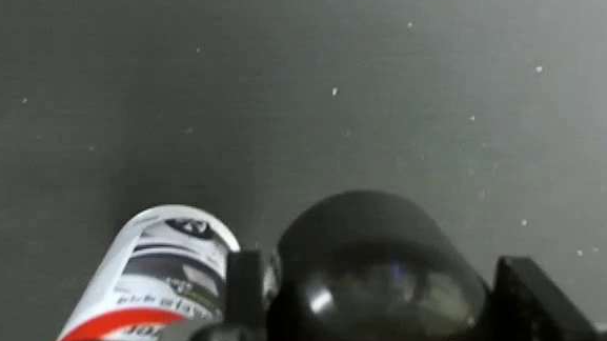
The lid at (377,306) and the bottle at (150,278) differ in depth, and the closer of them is the lid.
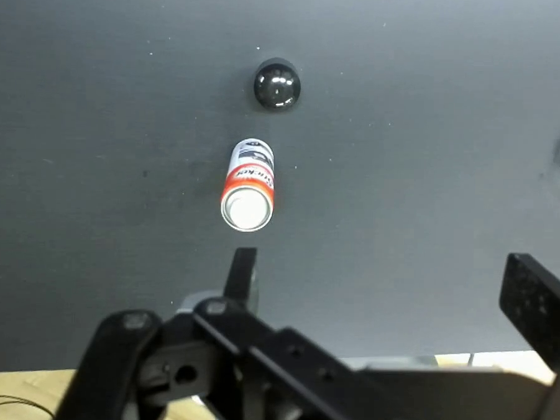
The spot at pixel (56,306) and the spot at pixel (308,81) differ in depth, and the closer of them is the spot at pixel (308,81).
